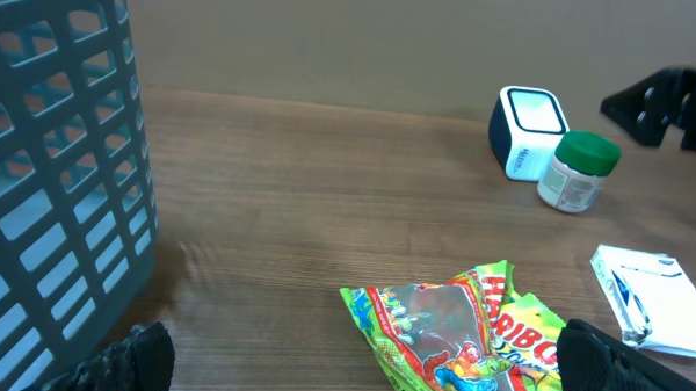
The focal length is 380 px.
Question: The Haribo bag at pixel (461, 337), left or right of the fingertips, and how much?
A) left by 7 centimeters B) right by 7 centimeters
Answer: B)

Question: Relative to my fingertips, how far to the side is the green lid at pixel (589, 151)?
A) left by 25 centimeters B) right by 25 centimeters
Answer: B)

Question: Tell me the along-axis distance from the gripper's tips to the green lid at pixel (589, 151).
A) 17 centimeters B) 34 centimeters
Answer: B)

